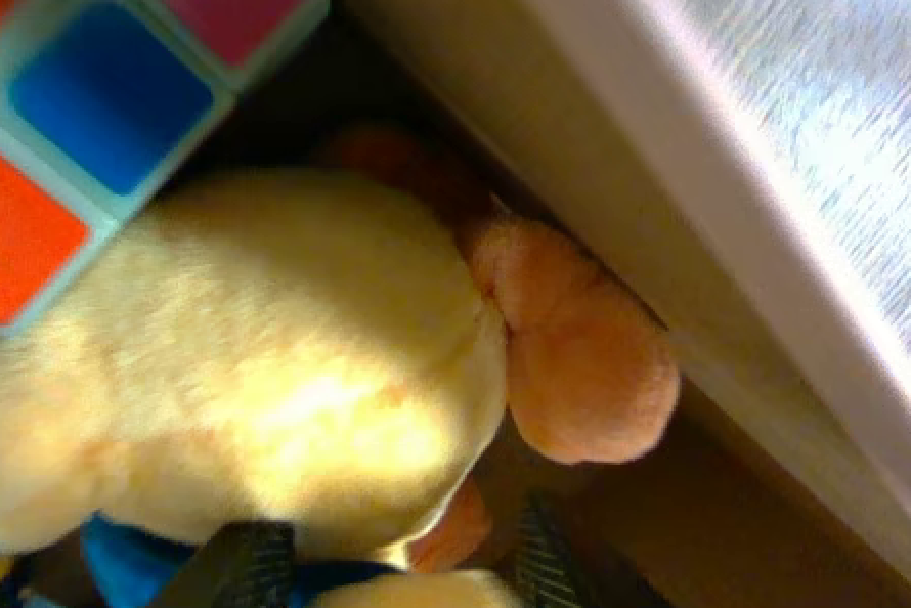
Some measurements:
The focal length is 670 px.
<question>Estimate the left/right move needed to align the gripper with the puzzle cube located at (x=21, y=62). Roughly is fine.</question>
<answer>Probably 4 centimetres left.</answer>
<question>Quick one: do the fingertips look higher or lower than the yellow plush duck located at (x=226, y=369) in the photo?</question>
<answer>In the photo, the fingertips appear lower than the yellow plush duck located at (x=226, y=369).</answer>
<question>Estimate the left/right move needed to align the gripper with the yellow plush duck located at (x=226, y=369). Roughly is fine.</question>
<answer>Probably 2 centimetres left.</answer>
